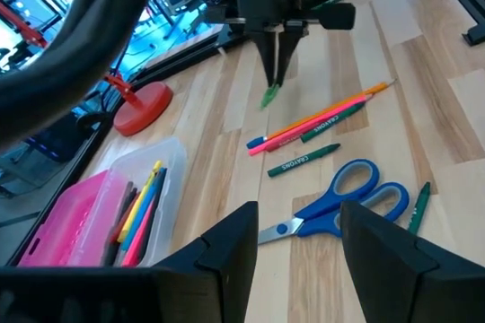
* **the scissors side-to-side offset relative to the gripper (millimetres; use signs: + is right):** 30
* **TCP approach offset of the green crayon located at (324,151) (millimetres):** 211
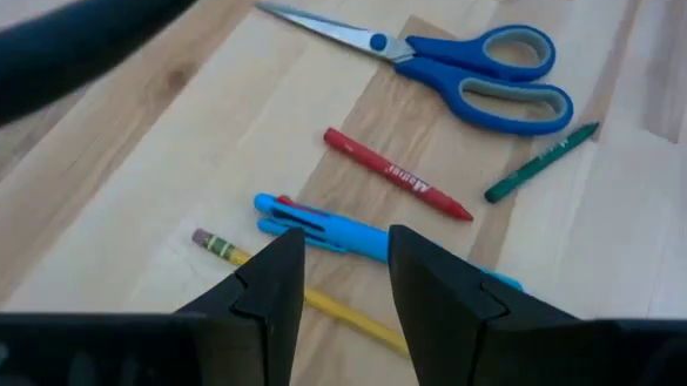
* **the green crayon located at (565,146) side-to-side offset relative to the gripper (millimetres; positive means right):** 131
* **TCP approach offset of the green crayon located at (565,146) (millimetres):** 109
